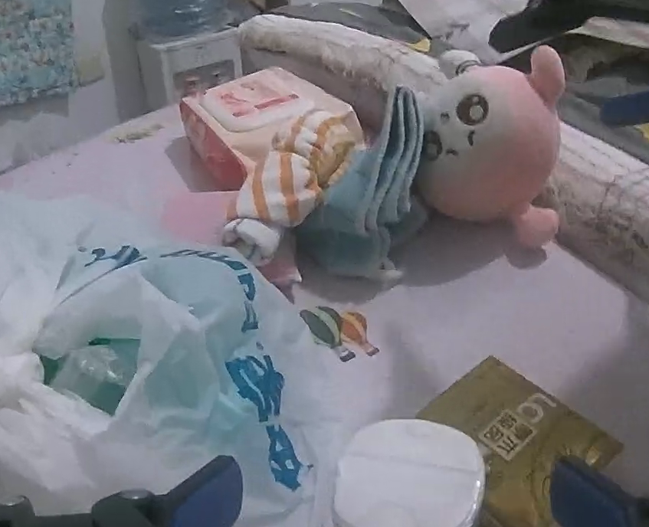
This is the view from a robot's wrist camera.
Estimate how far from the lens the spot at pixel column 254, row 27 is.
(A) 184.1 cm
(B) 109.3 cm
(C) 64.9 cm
(C)
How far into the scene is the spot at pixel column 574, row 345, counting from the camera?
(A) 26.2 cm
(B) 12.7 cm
(A)
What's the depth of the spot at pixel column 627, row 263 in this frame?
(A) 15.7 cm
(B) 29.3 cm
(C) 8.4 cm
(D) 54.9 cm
(B)
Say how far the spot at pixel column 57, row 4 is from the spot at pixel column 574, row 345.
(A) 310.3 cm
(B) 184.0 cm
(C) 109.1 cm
(B)
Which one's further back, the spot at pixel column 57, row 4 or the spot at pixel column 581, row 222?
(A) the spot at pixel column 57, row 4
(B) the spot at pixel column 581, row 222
(A)
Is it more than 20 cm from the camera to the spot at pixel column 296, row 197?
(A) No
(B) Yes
(B)
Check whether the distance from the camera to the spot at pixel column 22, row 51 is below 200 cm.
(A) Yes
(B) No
(A)
